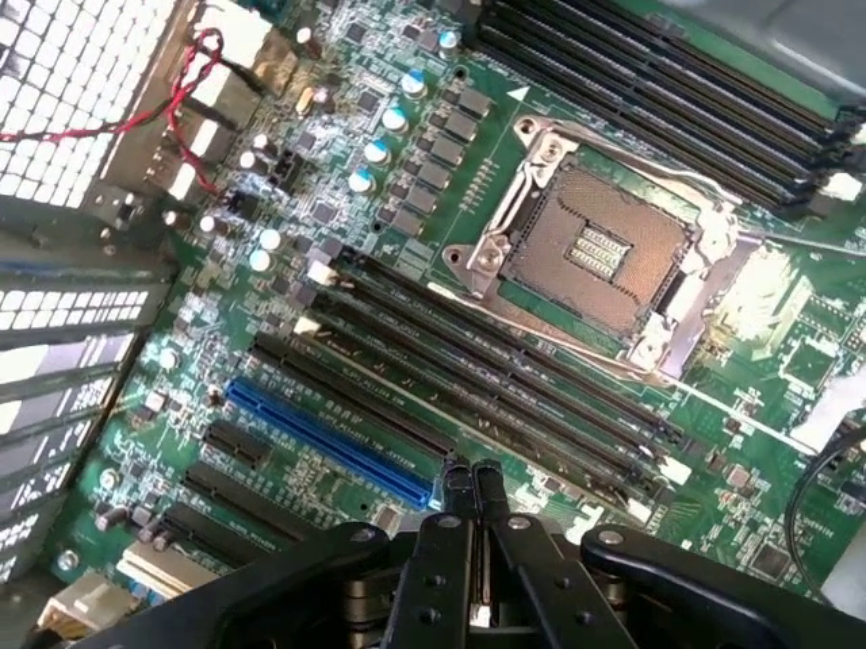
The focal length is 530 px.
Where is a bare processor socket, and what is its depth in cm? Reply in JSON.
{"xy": [602, 250], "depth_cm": 20.3}
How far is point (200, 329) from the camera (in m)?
0.22
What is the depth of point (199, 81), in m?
0.18
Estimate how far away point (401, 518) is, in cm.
21.7
